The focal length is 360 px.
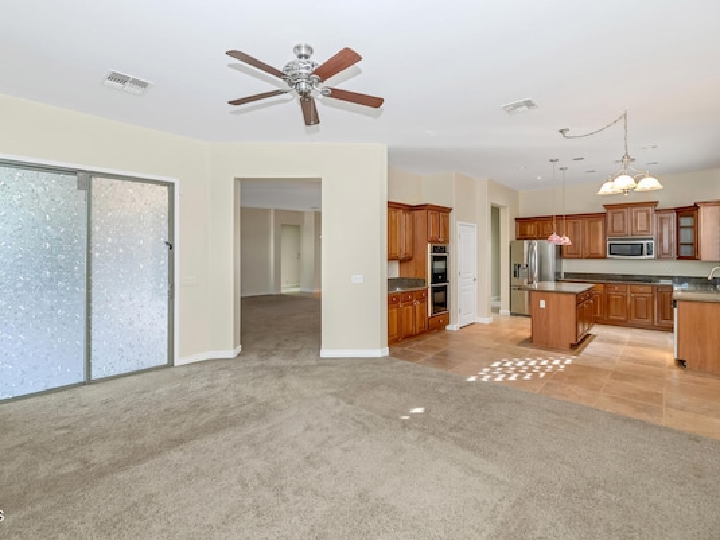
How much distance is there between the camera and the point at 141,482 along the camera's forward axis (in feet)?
7.39

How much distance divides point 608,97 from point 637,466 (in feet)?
11.2

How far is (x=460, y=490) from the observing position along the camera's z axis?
2257 mm

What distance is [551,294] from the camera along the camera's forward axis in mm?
5817

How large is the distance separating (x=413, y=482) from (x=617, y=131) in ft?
16.5

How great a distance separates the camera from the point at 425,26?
2.56 metres

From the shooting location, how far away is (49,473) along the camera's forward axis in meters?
2.34

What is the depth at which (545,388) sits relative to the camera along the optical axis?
13.3ft

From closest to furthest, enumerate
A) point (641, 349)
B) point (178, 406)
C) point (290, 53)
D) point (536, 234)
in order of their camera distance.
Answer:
1. point (290, 53)
2. point (178, 406)
3. point (641, 349)
4. point (536, 234)

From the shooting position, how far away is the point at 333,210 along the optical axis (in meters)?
5.16

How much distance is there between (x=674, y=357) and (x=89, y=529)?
248 inches

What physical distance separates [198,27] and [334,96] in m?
1.06

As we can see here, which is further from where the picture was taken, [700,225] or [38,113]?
[700,225]

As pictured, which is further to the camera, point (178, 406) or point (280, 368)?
point (280, 368)

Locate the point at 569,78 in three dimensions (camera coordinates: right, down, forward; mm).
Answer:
(1902, -1744, 3374)

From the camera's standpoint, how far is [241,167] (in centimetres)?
500

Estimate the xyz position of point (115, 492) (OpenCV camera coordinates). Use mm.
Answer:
(-1526, 1378, 2158)

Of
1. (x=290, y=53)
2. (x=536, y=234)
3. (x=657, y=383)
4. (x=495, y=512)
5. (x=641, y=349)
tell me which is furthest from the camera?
(x=536, y=234)

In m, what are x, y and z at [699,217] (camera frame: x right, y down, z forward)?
(6.05, -0.94, 6.75)

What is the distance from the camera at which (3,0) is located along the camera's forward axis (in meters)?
2.17

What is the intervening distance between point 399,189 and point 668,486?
17.9 ft

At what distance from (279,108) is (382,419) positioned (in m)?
3.34

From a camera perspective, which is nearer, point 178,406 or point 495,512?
point 495,512
